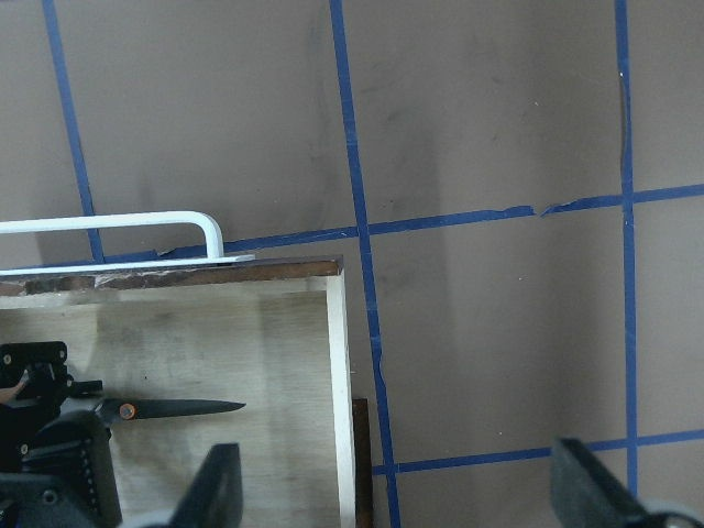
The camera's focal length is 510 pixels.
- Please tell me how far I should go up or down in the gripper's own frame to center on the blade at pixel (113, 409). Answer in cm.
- 6.0 cm down
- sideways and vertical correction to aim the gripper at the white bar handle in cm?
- 12.8 cm left / 7.3 cm up
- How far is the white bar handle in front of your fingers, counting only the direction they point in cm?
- approximately 16.3 cm
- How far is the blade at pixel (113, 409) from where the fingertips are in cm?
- approximately 26.8 cm
